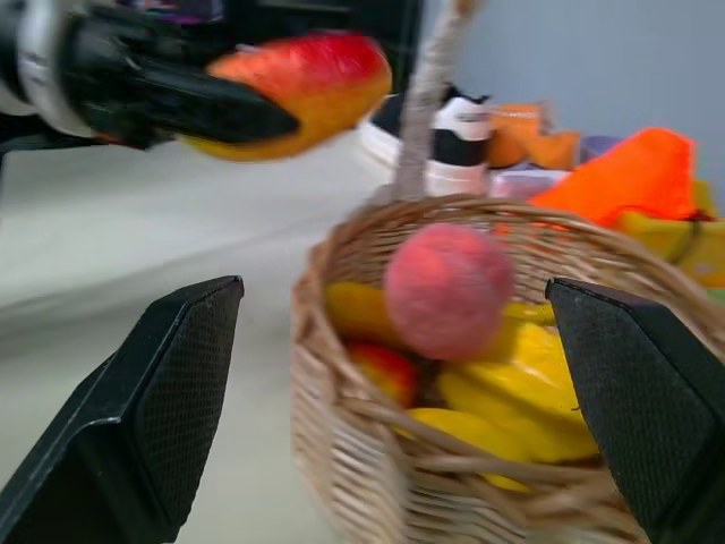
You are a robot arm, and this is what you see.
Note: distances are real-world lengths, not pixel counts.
<question>Between point (216, 398) and point (548, 381), what's the distance?</question>
<answer>About 17.9 centimetres</answer>
<question>How far off is point (186, 468) from whoever took this picture?</question>
<answer>About 7.0 centimetres</answer>
<question>Please report the distance between the lens and point (383, 474).</question>
<answer>About 15.2 centimetres</answer>
